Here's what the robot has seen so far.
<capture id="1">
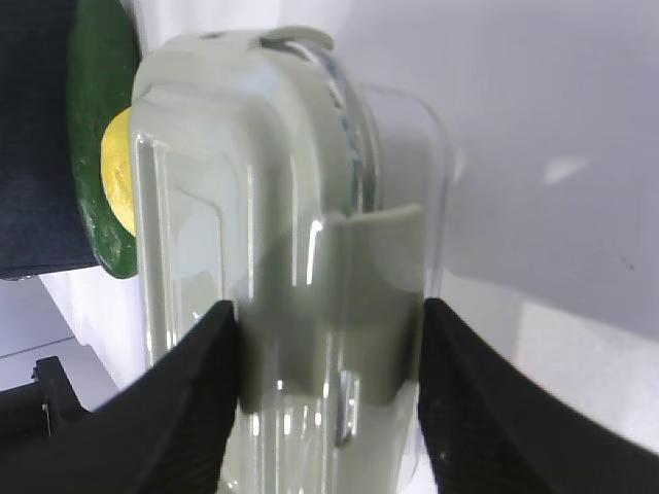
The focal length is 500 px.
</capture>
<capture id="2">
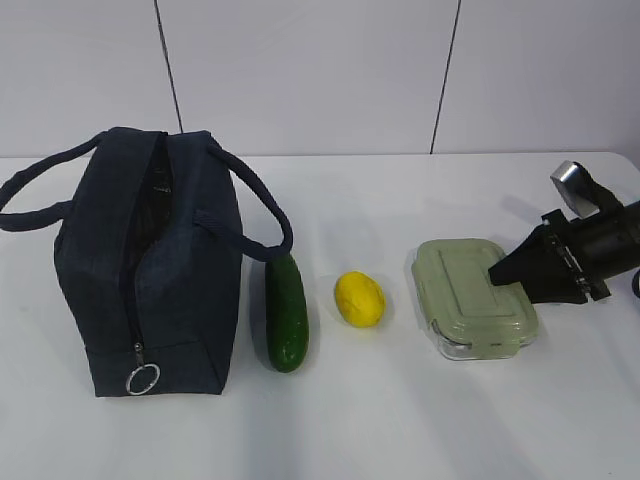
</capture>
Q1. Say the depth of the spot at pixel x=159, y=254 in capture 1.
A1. 151 mm

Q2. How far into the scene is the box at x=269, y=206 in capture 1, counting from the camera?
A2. 96 mm

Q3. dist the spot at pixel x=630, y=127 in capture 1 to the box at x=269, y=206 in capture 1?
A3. 74 mm

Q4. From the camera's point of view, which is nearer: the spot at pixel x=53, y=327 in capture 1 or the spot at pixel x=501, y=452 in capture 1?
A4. the spot at pixel x=501, y=452 in capture 1

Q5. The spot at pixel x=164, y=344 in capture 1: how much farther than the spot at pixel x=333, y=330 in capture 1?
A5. 64 mm

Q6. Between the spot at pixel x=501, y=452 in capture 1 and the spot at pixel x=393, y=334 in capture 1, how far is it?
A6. 36 mm

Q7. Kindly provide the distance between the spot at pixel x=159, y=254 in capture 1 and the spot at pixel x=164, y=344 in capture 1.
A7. 31 mm

